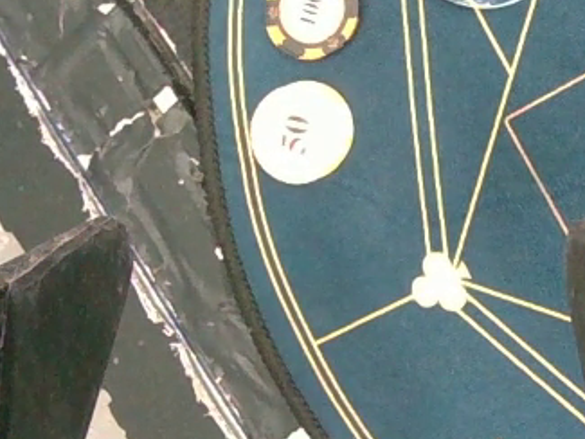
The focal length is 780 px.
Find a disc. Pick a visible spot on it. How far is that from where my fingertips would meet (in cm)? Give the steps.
Where the fingertips would meet: pixel (341, 235), depth ≈ 14.9 cm
Disc: pixel (299, 125), depth ≈ 32.0 cm
Ahead = object depth - fingertip depth = 32.0 - 14.9 = 17.1 cm
Right of the fingertips ≈ -2.6 cm
Down from the fingertips ≈ -2.5 cm
Total distance = sqrt(ahead^2 + right^2 + down^2) = sqrt(17.1^2 + (-2.6)^2 + (-2.5)^2) = 17.5 cm
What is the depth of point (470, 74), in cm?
30.9
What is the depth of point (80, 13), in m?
0.373
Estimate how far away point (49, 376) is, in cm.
11.4
